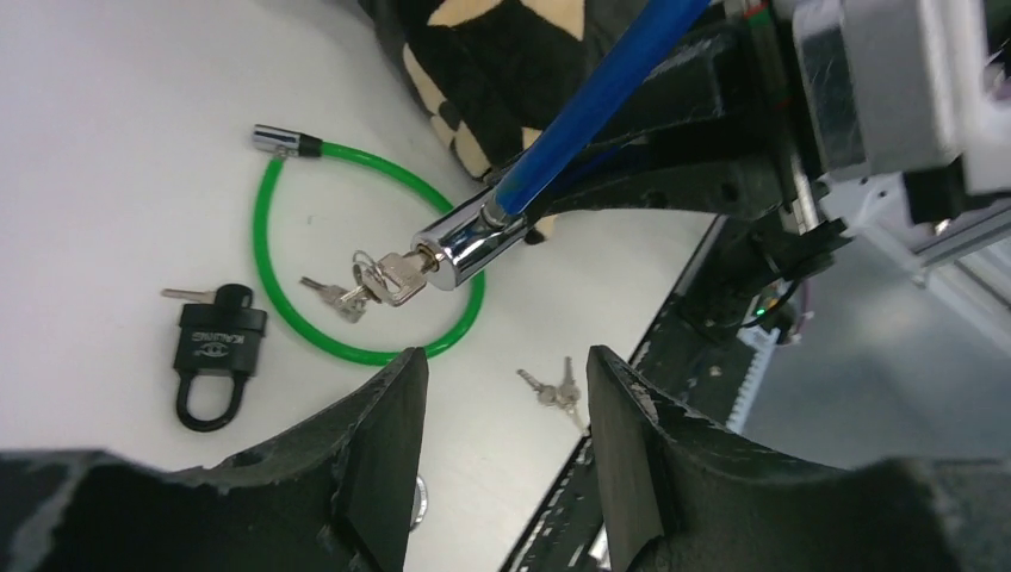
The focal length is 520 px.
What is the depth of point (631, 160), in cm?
20.4
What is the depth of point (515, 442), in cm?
43.2
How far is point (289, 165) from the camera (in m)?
0.47
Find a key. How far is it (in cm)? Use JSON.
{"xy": [570, 393], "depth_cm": 46.6}
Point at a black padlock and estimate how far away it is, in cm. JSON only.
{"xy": [222, 327], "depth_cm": 36.6}
